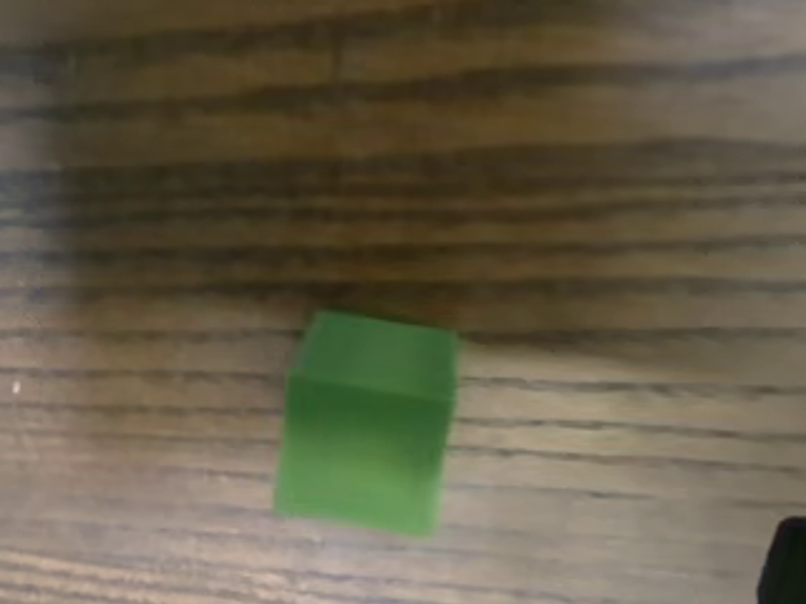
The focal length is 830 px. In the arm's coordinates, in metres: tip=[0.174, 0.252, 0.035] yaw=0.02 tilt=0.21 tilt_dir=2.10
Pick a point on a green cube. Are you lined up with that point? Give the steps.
Green cube: at (366, 421)
Going straight down, the gripper lands at: (382, 463)
Gap right in the image ~ -0.003 m
Gap up in the image ~ 0.007 m
Image right, in the arm's axes = (cos(yaw), sin(yaw)) = (cos(0.02), sin(0.02)) = (1.000, 0.020)
Image up, in the arm's axes = (-sin(yaw), cos(yaw)) = (-0.020, 1.000)
Move = gap right * image right + gap up * image up = -0.003 * (1.000, 0.020) + 0.007 * (-0.020, 1.000) = (-0.003, 0.007) m
Goal = tip + move = (0.174, 0.252) + (-0.003, 0.007) = (0.171, 0.259) m
Distance to move = sqrt((-0.003)**2 + 0.007**2) = 0.008 m
Lined up (within 0.02 m)? 0.008 < 0.02, so yes
